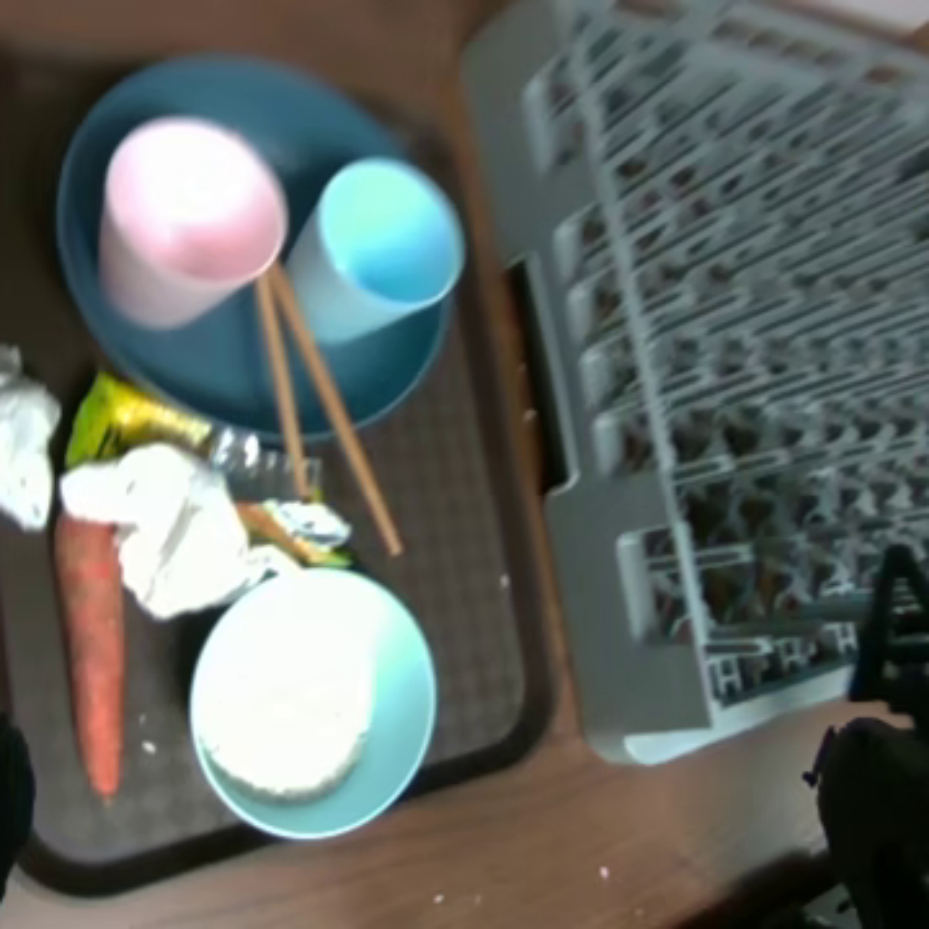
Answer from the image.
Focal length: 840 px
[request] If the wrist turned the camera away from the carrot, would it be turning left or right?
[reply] Right.
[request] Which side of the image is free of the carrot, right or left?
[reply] Right.
